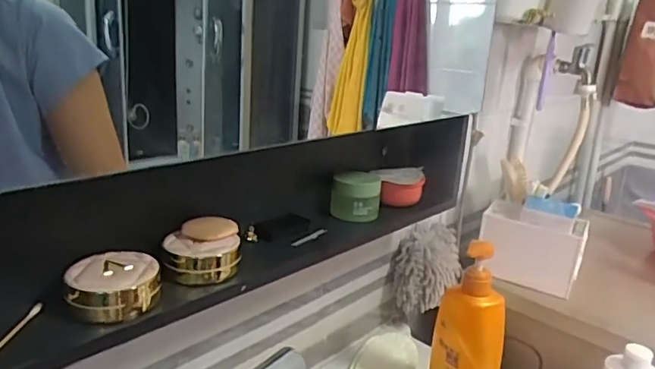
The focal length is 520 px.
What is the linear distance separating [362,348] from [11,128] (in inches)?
23.43

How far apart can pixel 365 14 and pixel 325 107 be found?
2.183 ft

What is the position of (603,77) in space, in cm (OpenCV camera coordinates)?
(71.3, -27.5, 133.2)

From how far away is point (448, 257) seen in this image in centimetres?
87.1

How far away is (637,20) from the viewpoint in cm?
123.7

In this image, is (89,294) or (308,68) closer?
(89,294)

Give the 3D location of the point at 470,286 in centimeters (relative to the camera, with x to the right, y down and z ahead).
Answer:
(18.8, 13.4, 68.0)

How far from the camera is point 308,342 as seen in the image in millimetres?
762

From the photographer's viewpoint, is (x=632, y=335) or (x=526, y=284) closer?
(x=632, y=335)

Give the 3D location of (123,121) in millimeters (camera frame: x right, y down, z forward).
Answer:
(-1088, -337, 2748)

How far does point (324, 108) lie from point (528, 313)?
174.5cm

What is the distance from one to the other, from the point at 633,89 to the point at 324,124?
4.865 feet

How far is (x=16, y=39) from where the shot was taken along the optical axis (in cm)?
64.5

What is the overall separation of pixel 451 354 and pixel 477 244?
0.16 metres

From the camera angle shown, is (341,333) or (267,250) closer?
(267,250)

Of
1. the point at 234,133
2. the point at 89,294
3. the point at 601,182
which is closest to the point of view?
the point at 89,294

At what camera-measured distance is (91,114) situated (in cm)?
72.2

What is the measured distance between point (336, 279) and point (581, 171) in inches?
39.77

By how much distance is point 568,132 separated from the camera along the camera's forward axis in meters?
1.74

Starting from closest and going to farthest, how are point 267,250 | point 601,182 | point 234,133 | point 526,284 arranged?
point 267,250
point 526,284
point 601,182
point 234,133

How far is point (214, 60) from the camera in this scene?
2.48m

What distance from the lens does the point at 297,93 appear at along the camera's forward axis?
8.310 ft

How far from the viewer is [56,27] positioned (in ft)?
2.20
